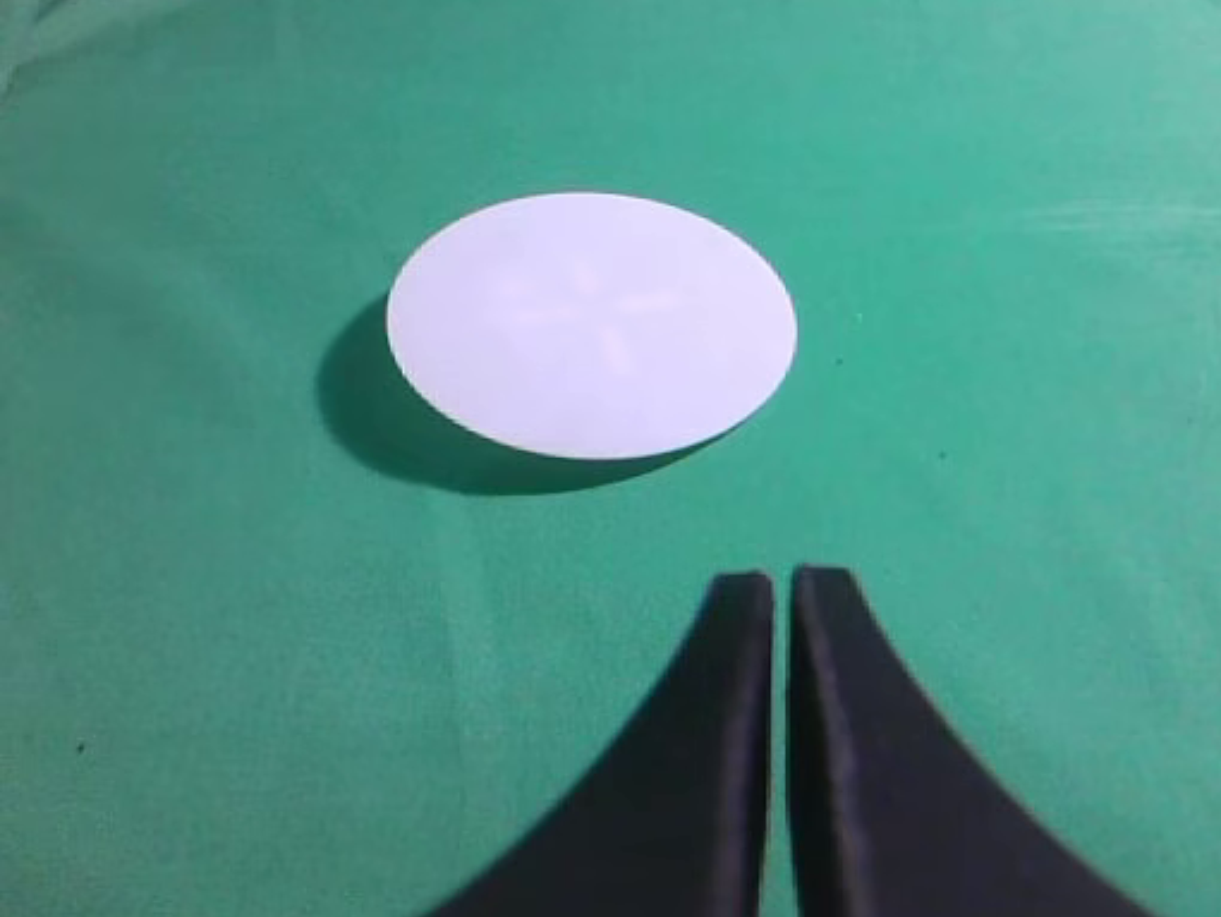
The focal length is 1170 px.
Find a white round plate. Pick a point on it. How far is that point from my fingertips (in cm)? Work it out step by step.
Where the fingertips would meet: at (789, 660), depth ~ 12.0 cm
White round plate: at (578, 324), depth ~ 34.2 cm
Forward = object depth - fingertip depth = 34.2 - 12.0 = 22.2 cm
Right of the fingertips ~ -5.7 cm
Down from the fingertips ~ -3.9 cm
Total distance = sqrt(forward**2 + right**2 + down**2) = sqrt(22.2**2 + (-5.7)**2 + (-3.9)**2) = 23.2 cm
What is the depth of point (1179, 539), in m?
0.29
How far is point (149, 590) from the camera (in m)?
0.28
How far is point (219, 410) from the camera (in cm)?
32.4
